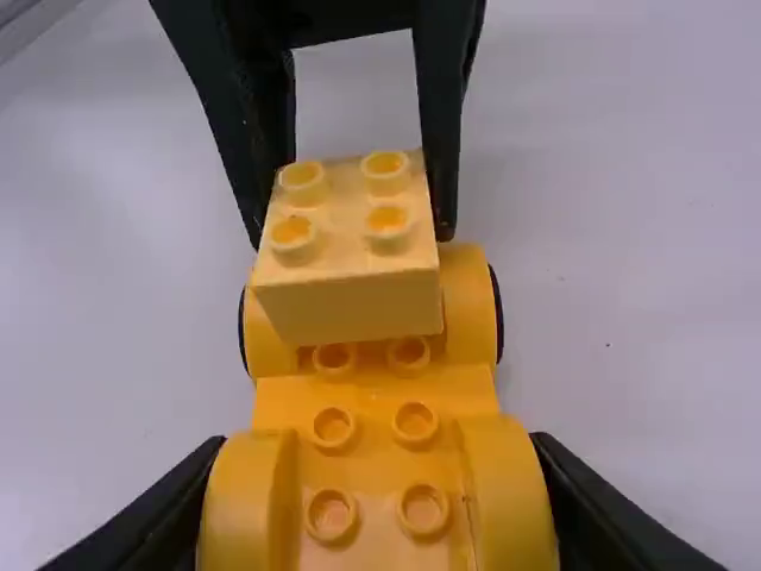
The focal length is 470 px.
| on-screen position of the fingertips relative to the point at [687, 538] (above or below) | above |
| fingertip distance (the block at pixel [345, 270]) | 4 centimeters |
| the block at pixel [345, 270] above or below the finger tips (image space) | above |
